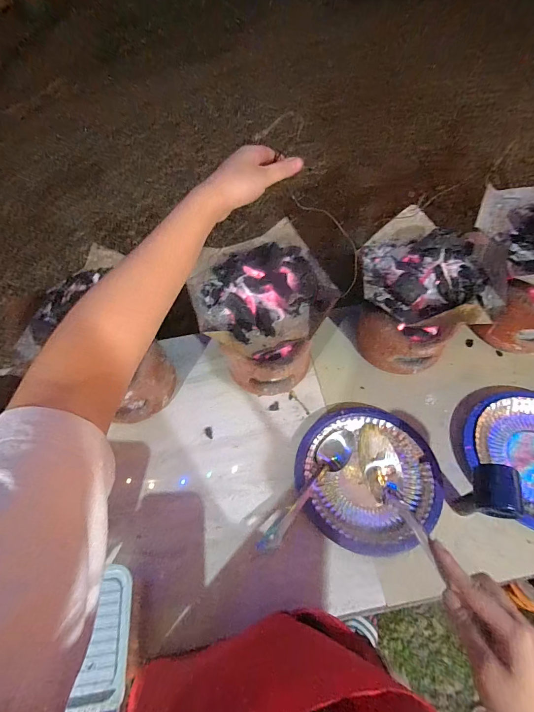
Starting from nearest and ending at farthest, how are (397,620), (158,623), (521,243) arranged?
(158,623) < (521,243) < (397,620)

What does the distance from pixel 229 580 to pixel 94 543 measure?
0.400m

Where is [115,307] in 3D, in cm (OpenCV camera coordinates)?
(-11.5, -3.7, 25.8)

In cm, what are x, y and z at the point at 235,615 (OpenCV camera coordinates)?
(-5.0, 40.6, 53.4)

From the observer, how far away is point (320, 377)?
749mm

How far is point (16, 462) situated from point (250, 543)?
1.573 ft

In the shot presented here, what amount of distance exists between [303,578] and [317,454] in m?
0.200

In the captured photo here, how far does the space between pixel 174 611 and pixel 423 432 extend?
1.743 feet

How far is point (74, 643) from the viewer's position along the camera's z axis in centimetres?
21.3

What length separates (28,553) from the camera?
0.580ft

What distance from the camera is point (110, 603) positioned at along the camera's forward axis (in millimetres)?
457

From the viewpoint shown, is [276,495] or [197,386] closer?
[276,495]

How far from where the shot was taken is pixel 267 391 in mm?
704

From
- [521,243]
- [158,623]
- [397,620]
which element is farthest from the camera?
[397,620]

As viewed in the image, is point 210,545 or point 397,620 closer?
point 210,545

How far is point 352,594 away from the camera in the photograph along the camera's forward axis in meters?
0.533

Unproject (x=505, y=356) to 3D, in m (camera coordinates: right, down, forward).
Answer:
(0.521, 0.002, 0.744)

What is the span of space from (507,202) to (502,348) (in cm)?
29.5

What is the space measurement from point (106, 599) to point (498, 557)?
1.979 ft

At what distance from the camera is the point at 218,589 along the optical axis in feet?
1.792

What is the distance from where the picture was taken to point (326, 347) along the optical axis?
0.789 metres

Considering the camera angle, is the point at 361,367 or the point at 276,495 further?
the point at 361,367

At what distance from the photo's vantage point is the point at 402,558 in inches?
21.23
